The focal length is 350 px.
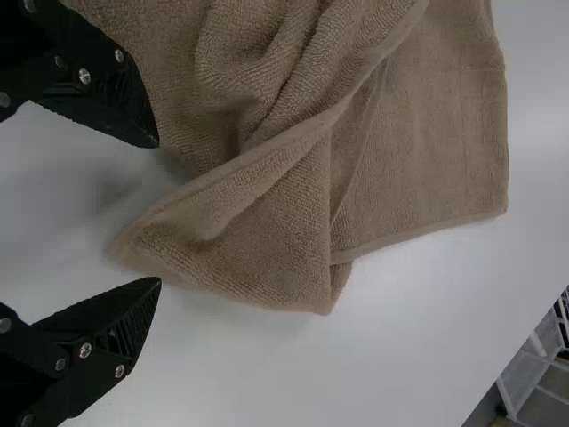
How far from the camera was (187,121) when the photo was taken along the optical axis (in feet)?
0.690

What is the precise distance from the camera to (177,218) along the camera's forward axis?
202 mm

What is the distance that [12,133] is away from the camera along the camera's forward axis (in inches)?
7.14

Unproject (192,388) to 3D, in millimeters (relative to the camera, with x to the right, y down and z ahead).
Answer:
(-64, 118, 231)

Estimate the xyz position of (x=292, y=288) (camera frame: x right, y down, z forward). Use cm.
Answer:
(0.2, 5.0, 22.5)

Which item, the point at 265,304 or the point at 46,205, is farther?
the point at 265,304

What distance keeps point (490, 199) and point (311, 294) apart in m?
0.246

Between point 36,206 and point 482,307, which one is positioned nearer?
point 36,206

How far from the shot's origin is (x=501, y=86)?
0.355 m

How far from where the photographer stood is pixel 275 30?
0.663ft

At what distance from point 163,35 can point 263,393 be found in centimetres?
24.8

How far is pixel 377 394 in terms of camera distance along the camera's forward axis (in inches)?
12.21

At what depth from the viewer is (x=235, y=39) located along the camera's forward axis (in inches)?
7.72

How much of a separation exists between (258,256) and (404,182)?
0.161 metres

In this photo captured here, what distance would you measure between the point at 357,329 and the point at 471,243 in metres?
0.163

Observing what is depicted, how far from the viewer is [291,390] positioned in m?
0.268

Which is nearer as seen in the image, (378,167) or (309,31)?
(309,31)

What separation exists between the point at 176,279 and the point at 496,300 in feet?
1.148

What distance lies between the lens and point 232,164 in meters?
0.191

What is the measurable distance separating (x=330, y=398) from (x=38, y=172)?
26.2 centimetres

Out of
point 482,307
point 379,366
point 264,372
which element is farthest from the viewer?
point 482,307

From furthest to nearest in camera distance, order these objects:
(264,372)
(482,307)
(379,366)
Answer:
(482,307)
(379,366)
(264,372)

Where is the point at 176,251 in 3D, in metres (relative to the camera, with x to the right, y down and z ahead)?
(-0.067, 0.024, 0.210)
